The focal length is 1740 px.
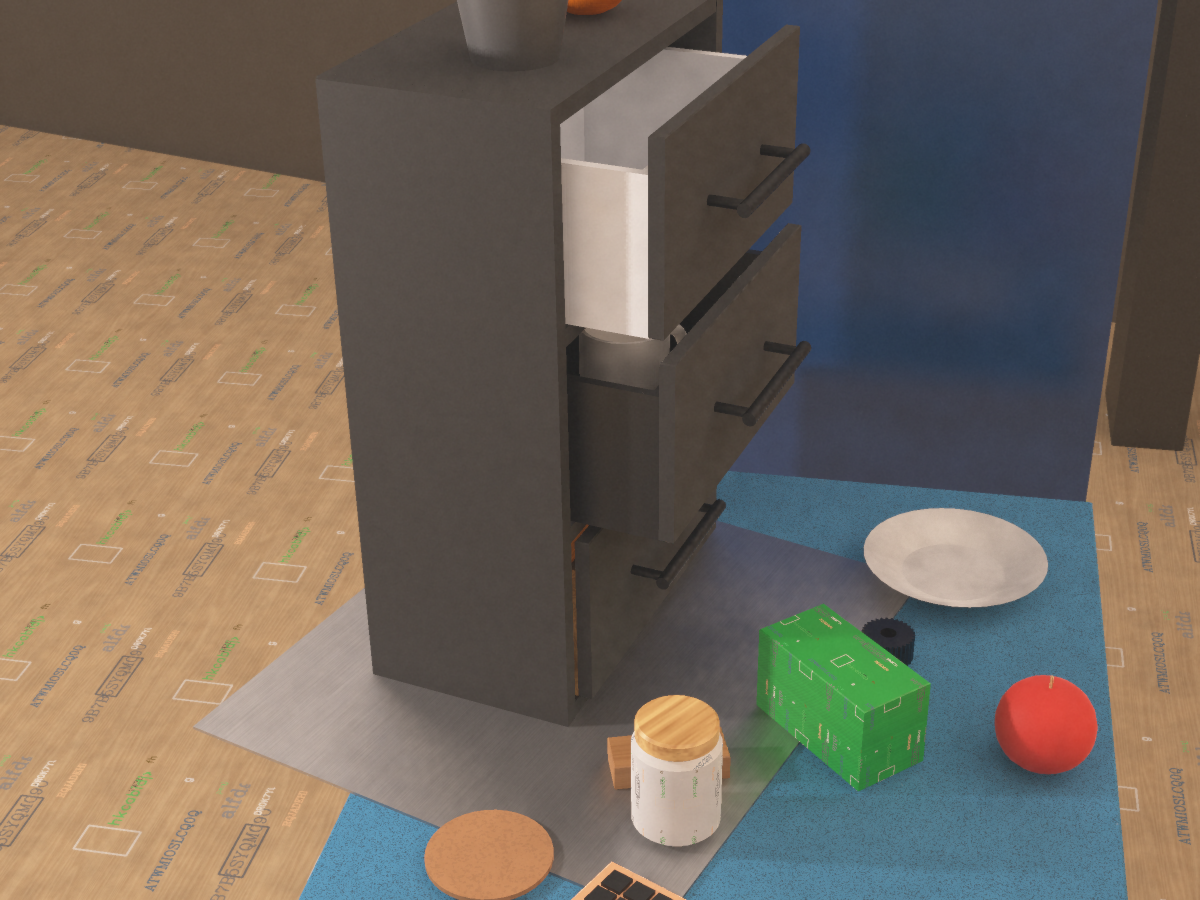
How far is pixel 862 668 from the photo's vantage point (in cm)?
131.2

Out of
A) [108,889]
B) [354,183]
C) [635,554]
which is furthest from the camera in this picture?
[108,889]

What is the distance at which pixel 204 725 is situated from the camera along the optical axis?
1384 mm

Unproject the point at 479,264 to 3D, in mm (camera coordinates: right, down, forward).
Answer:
(-83, -128, 1206)

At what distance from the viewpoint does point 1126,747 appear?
9.238ft

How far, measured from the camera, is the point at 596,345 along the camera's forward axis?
1.311 meters

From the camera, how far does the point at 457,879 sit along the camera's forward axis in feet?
4.013

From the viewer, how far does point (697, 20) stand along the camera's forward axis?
4.403 feet

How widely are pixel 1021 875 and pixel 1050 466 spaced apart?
0.676 meters

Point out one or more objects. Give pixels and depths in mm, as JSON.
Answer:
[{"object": "plate", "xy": [955, 557], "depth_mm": 1572}, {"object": "box", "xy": [842, 696], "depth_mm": 1285}]

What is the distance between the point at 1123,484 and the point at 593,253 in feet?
8.475

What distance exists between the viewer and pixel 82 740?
112.93 inches

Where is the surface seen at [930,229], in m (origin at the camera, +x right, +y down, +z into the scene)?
(0.326, -0.217, 1.716)

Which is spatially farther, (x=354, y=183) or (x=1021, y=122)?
(x=1021, y=122)

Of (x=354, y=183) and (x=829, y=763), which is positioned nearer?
(x=354, y=183)

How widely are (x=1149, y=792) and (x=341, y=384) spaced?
2030 millimetres

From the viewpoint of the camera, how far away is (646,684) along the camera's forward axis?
1422 millimetres

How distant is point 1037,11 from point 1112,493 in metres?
2.070
